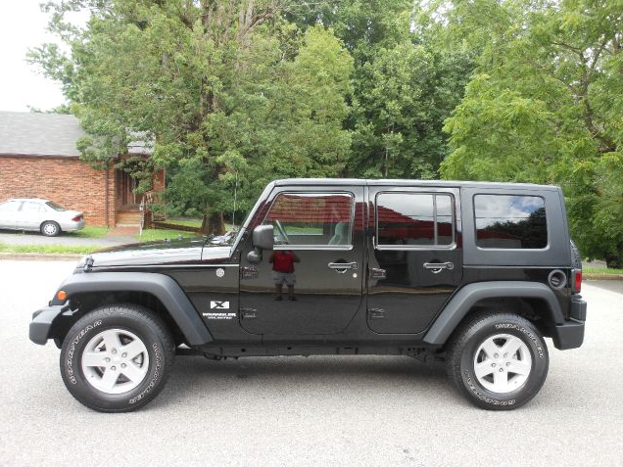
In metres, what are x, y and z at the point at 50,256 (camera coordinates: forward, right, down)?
(13.02, -6.54, 0.59)

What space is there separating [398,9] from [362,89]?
10.7 metres

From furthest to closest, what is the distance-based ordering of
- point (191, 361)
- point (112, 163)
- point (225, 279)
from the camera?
point (112, 163) → point (191, 361) → point (225, 279)

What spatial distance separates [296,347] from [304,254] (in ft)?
2.56

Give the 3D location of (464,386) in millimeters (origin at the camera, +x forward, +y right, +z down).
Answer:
(4189, 1235, 1231)

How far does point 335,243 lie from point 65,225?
58.6 ft

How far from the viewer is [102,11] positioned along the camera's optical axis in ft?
67.1

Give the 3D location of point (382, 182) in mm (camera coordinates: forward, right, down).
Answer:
(4293, 587, -421)

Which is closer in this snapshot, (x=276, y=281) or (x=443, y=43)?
(x=276, y=281)

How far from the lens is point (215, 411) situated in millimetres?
4036

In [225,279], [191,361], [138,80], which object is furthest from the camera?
[138,80]

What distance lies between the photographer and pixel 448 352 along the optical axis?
4.36 meters

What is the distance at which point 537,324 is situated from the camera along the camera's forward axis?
4.59 m

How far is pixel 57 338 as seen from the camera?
13.9 ft

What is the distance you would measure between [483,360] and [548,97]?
37.7 feet

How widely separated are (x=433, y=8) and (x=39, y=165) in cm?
1859

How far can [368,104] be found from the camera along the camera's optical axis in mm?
31306

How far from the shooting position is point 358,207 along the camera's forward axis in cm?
423

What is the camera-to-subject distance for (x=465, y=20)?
14214mm

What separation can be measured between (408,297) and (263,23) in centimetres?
1988

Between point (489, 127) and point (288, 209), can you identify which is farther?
point (489, 127)

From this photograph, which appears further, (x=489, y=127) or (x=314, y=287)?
(x=489, y=127)

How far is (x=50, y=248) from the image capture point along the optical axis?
1390 cm
